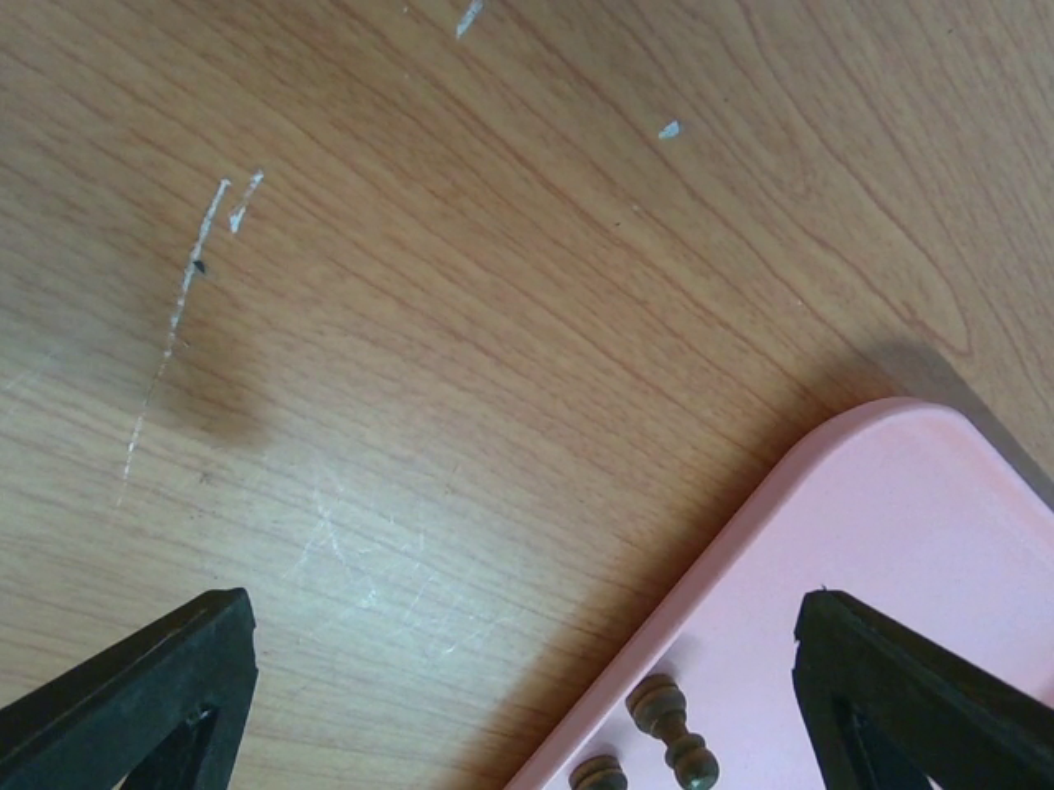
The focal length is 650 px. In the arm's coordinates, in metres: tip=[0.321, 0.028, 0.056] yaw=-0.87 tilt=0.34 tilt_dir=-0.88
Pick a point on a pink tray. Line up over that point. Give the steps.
Pink tray: at (895, 509)
Where the gripper would land: (454, 481)
Error right in the image: about 0.123 m
Error up in the image: about -0.034 m
Image right, in the arm's axes = (cos(yaw), sin(yaw)) = (cos(-0.87), sin(-0.87)) = (0.645, -0.764)
Image up, in the arm's axes = (-sin(yaw), cos(yaw)) = (0.764, 0.645)
Move = error right * image right + error up * image up = 0.123 * (0.645, -0.764) + (-0.034) * (0.764, 0.645) = (0.053, -0.116) m
New position = tip + move = (0.321, 0.028) + (0.053, -0.116) = (0.374, -0.088) m
Length of the move = sqrt(0.053^2 + (-0.116)^2) = 0.128 m
Lined up before moving (within 0.02 m)? 0.128 >= 0.02, so no
